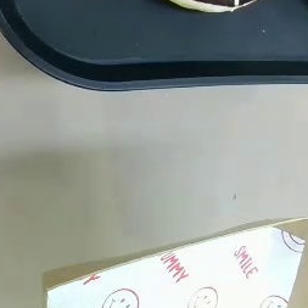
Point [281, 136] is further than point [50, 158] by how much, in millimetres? 75
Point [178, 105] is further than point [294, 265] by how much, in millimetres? 170
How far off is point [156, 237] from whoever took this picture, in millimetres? 366
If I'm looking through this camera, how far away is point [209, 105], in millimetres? 377
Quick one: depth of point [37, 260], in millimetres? 331
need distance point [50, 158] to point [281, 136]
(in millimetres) 214
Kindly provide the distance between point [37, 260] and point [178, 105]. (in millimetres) 171
